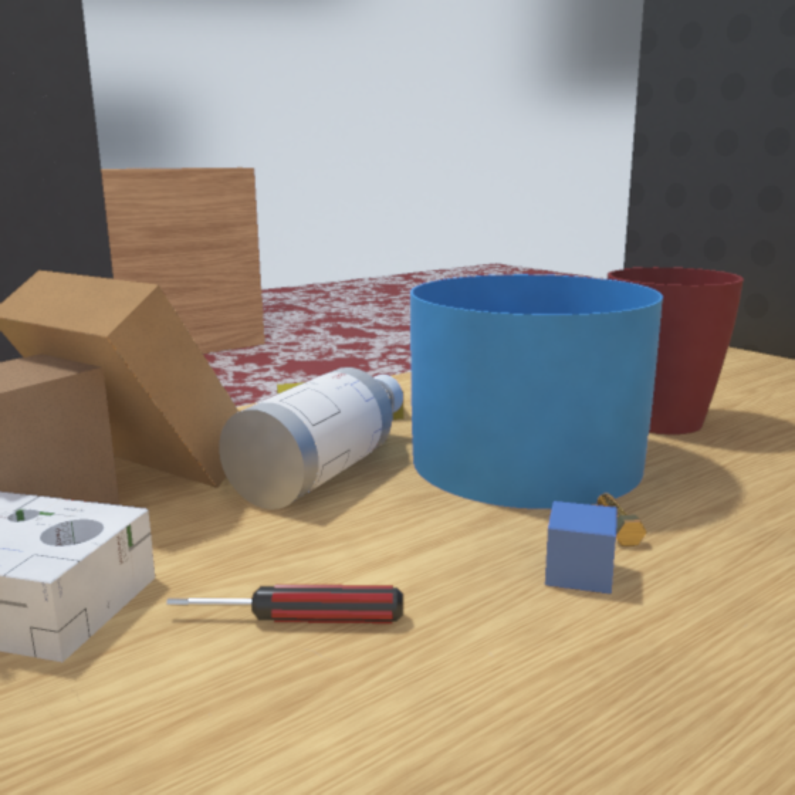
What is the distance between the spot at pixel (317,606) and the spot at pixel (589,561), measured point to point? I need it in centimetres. 13 cm
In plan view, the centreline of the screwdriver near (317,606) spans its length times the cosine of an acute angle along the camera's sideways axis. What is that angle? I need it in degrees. 2 deg
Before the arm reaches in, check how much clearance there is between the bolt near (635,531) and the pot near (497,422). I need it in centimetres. 1 cm
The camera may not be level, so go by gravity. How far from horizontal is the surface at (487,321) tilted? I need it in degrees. 90 deg
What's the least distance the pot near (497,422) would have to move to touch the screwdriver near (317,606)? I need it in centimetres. 13 cm
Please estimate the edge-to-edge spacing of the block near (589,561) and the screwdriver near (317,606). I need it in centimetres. 7 cm
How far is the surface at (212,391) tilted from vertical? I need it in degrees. 0 deg
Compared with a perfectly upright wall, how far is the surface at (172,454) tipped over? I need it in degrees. 31 deg
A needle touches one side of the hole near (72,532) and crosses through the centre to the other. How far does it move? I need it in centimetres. 3 cm
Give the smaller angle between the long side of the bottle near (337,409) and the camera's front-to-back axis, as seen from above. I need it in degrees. 28 deg
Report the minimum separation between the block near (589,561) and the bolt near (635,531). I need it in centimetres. 2 cm
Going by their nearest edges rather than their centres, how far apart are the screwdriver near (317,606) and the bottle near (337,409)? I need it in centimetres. 10 cm
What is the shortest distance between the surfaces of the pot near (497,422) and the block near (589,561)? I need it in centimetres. 6 cm
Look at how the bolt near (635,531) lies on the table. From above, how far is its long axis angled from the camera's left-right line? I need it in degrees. 86 deg
